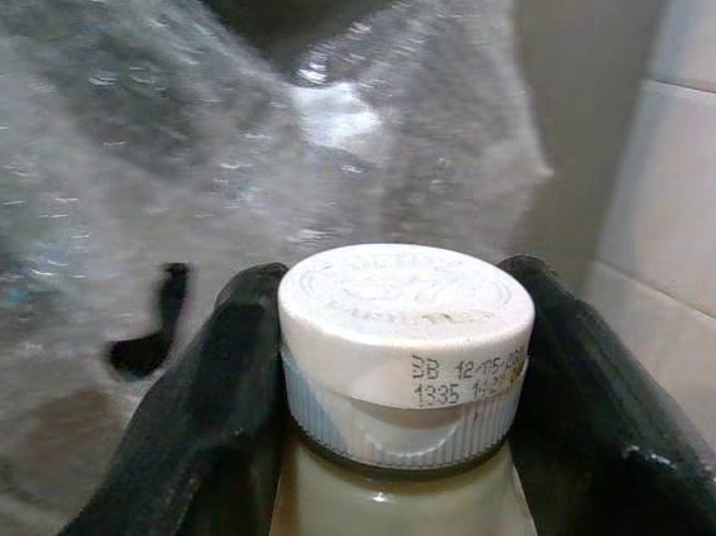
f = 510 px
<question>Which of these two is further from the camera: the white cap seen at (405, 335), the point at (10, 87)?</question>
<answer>the point at (10, 87)</answer>
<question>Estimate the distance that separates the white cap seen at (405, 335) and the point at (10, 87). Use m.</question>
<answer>about 0.146 metres</answer>
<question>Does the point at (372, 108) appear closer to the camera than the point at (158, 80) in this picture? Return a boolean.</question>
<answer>false</answer>
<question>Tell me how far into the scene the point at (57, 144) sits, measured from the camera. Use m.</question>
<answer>about 0.152 metres</answer>
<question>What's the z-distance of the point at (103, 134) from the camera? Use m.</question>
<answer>about 0.156 metres</answer>
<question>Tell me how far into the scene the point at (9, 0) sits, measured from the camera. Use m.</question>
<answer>about 0.132 metres</answer>
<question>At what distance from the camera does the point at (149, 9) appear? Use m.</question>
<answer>about 0.158 metres</answer>
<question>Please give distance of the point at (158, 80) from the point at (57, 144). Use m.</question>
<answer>about 0.037 metres</answer>
